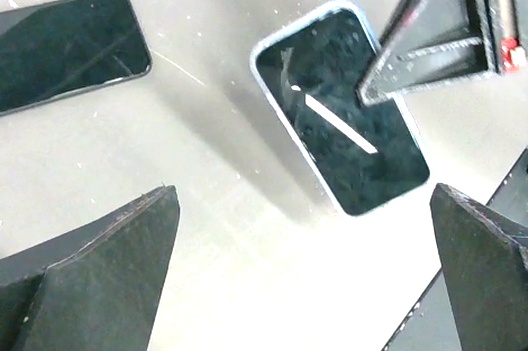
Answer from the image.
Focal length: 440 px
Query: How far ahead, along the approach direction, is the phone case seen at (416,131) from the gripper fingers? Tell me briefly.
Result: 11.5 centimeters along the approach axis.
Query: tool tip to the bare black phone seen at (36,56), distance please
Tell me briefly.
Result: It measures 26.7 centimeters.
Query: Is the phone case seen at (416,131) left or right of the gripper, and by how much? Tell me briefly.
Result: It comes to 7.6 centimeters to the right.
